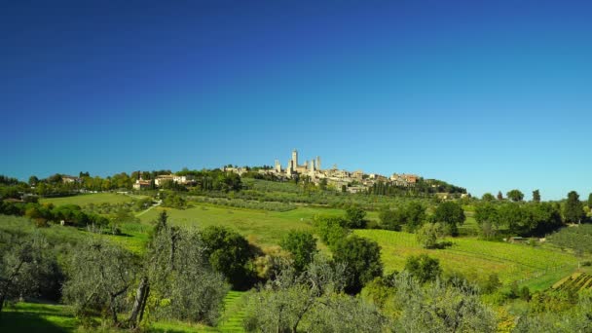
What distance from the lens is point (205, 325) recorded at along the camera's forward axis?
1022 inches

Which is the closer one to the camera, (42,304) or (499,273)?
(42,304)

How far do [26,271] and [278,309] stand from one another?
16475 millimetres

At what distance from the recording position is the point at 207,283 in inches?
1024

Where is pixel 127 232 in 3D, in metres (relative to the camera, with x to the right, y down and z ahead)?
(-29.68, 11.55, 70.75)

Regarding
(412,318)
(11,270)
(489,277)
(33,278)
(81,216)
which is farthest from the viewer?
(81,216)

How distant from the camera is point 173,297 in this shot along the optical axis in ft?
68.1

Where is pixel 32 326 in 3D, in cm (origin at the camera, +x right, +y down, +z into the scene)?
(-1254, 762, 1917)

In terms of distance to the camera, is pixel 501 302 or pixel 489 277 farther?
pixel 489 277

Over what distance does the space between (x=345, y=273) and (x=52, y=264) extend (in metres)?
34.5

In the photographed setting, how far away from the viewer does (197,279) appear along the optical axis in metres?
24.8

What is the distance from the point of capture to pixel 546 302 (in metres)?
42.2

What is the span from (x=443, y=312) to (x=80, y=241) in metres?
33.4

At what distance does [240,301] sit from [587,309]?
82.5ft

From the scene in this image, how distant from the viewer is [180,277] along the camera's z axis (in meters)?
20.3

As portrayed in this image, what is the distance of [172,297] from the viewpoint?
65.1ft

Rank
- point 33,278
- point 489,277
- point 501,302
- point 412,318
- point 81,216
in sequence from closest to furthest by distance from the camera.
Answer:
point 412,318, point 33,278, point 501,302, point 489,277, point 81,216

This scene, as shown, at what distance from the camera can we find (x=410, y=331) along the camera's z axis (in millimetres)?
17969

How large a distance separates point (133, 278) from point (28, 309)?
9.18m

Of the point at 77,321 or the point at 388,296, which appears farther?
the point at 388,296

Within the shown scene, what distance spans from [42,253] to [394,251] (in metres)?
59.9

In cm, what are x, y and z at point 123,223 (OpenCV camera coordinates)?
(-3329, 1097, 7756)

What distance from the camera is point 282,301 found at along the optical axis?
20969mm
